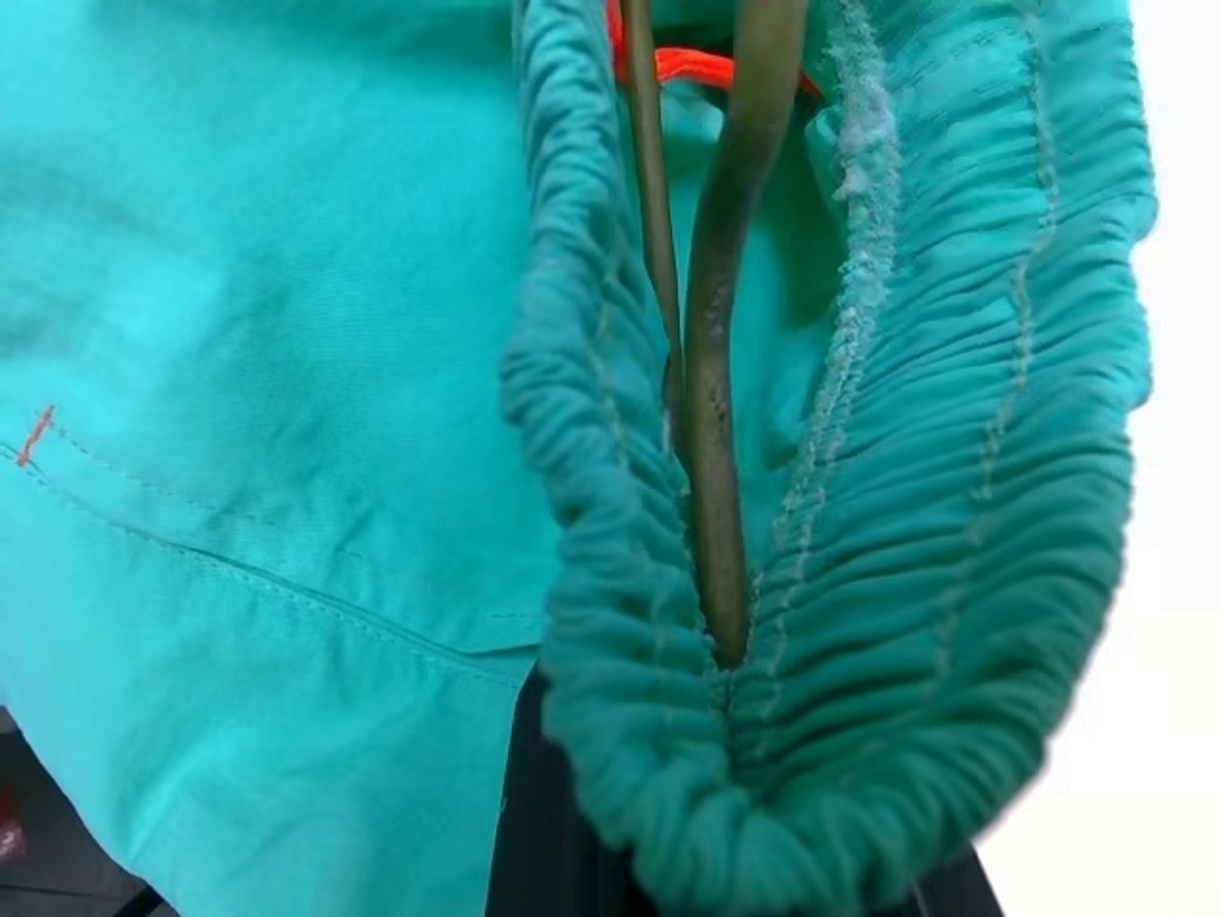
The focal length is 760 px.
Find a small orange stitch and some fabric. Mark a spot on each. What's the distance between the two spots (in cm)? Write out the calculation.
Small orange stitch: pixel (44, 421), depth: about 13.3 cm
Fabric: pixel (936, 457), depth: about 7.5 cm
Gap across the image: about 13.3 cm
Depth gap = 13.3 - 7.5 = 5.8 cm
Total distance = sqrt(gap across the image^2 + depth gap^2) = sqrt(13.3^2 + 5.8^2) = 14.5 cm
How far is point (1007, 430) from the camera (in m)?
0.072
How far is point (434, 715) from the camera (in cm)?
12.4
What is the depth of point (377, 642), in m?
0.126
